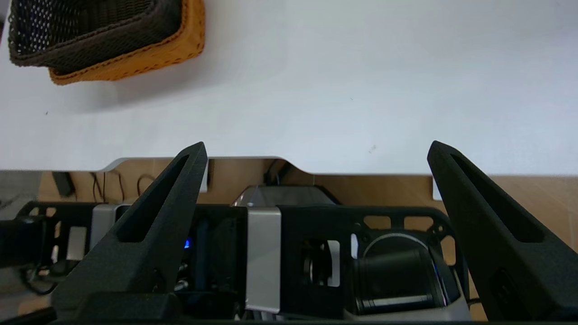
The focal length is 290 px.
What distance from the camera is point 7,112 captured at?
679 millimetres

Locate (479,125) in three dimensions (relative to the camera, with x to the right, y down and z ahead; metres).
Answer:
(0.224, -0.044, 0.342)

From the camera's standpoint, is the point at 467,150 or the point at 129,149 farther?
the point at 129,149

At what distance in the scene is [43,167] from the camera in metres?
0.599

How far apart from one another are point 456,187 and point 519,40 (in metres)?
0.354

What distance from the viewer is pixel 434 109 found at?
1.185 feet

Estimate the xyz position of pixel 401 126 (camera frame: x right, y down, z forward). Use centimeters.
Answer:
(14.2, -4.6, 37.1)

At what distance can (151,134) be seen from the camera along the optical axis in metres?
0.516

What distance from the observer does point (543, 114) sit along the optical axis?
1.057ft

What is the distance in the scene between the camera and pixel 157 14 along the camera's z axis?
41.3 centimetres

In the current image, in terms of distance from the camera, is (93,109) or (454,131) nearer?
(454,131)

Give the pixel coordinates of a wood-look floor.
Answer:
(519, 190)

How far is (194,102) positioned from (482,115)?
0.421 meters

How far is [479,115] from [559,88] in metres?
0.081

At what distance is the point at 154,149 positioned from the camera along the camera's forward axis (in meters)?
0.506

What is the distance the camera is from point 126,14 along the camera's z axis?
0.581 m

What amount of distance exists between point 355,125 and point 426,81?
10.4 cm
